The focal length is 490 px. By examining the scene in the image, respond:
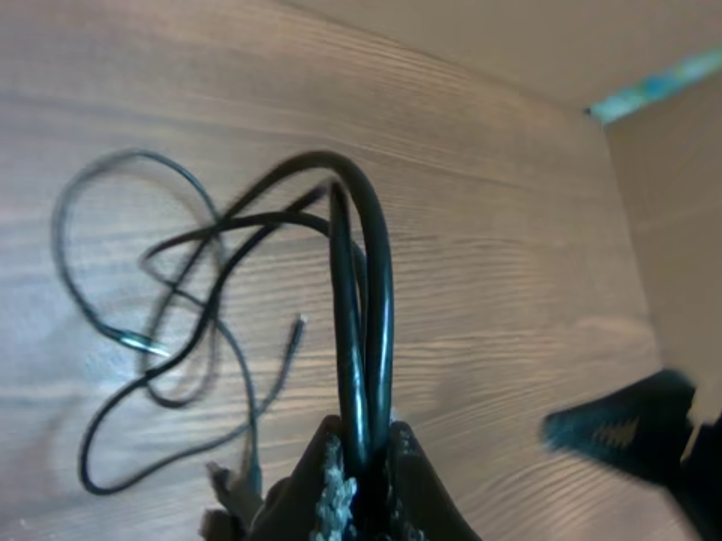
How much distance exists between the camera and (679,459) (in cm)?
25.5

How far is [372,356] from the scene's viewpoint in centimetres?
7.8

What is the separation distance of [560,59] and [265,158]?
497mm

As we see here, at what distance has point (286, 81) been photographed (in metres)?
0.502

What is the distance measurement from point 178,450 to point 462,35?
0.574m

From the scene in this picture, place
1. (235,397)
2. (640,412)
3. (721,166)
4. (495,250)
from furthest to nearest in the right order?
(721,166) > (495,250) > (235,397) > (640,412)

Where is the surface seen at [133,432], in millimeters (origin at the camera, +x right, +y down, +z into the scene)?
(-161, 114, 349)

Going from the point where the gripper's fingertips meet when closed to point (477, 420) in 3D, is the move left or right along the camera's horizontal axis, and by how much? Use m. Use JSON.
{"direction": "right", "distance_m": 0.128}

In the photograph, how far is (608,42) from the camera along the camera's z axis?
68.4 centimetres

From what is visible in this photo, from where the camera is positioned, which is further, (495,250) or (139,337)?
(495,250)

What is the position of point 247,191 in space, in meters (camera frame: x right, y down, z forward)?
(-0.103, -0.072, 0.447)

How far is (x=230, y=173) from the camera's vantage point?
1.447 feet

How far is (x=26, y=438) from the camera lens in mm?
314

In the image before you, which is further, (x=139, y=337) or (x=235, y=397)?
(x=235, y=397)

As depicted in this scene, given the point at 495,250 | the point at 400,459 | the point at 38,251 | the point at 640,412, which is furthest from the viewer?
the point at 495,250

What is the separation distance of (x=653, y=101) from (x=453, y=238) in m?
0.543

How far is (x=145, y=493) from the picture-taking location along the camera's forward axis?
13.53 inches

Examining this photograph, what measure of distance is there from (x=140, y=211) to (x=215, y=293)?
0.087m

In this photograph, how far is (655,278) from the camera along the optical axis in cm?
83.1

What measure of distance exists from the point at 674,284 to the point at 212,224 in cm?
76.3

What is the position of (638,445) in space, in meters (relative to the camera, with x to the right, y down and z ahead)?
(0.148, 0.094, 0.255)

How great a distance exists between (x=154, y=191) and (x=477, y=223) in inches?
15.24

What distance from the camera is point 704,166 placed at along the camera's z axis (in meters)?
0.776

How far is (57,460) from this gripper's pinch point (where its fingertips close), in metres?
0.313

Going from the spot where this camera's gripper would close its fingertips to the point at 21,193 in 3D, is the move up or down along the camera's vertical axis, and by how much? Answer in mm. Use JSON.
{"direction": "up", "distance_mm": 88}

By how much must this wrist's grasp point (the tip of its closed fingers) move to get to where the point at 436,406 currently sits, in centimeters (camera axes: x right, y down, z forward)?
(7.8, 10.9, 41.6)

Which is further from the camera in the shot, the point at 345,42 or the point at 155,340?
the point at 345,42
